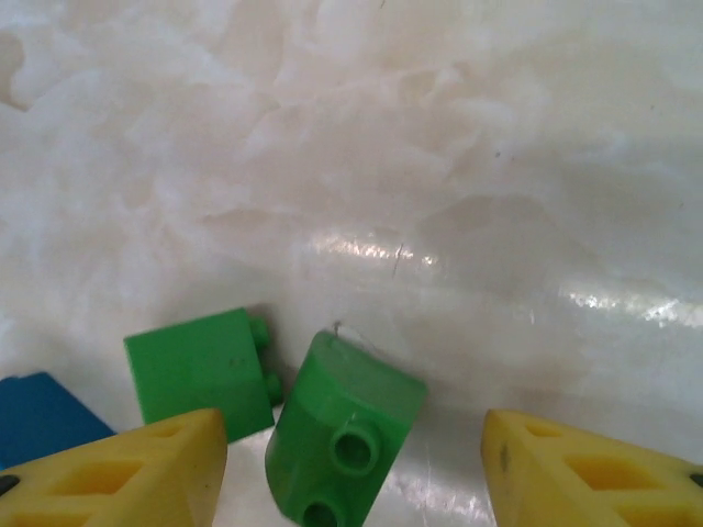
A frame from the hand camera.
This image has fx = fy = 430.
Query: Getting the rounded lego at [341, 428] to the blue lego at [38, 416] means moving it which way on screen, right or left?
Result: left
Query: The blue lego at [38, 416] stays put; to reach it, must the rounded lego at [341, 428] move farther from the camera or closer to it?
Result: farther
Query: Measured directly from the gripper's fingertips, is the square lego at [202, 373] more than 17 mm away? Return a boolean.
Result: true
